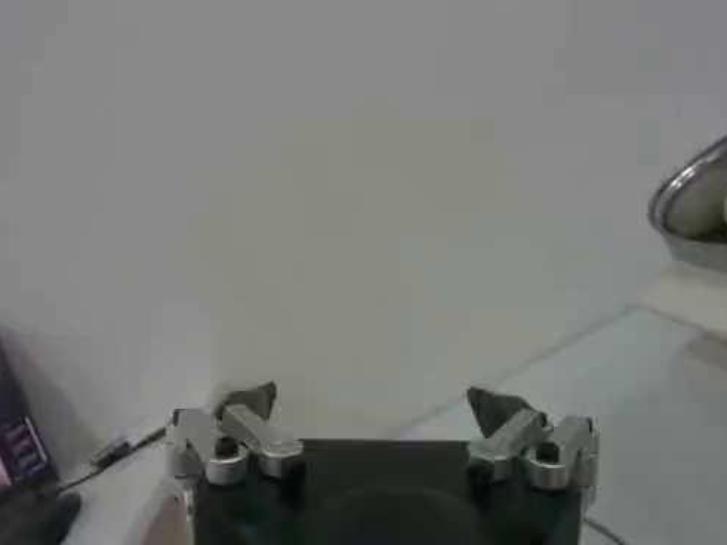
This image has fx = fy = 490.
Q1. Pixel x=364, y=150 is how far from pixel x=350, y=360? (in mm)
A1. approximately 294 mm

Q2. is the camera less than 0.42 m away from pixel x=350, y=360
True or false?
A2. false

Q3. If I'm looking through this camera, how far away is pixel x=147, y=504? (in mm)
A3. approximately 452 mm

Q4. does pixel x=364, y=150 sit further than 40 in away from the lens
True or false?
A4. false

